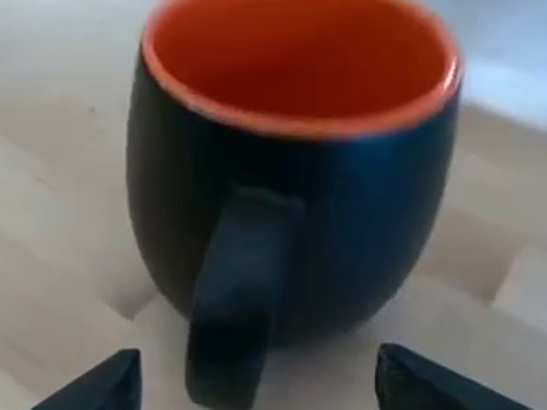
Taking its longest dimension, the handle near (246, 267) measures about 5.4cm.
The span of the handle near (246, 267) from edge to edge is 1.9cm.
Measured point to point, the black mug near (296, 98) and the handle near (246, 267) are 9.4cm apart.
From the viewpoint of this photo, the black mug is 18.8cm away.
